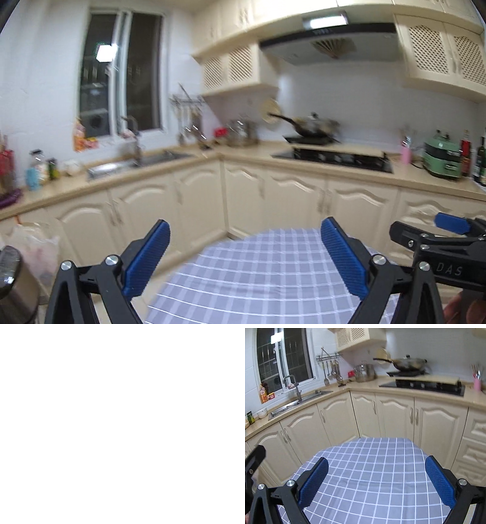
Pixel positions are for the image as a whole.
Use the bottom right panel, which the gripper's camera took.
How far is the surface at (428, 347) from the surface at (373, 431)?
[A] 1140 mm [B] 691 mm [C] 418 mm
[A]
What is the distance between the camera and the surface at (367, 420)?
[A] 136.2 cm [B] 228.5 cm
[A]
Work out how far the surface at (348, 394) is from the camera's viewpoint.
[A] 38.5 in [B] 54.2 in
[B]
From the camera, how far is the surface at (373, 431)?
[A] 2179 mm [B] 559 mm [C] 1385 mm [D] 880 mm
[C]
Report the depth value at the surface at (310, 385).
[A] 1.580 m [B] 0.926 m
[A]
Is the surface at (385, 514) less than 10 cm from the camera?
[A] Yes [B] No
[B]
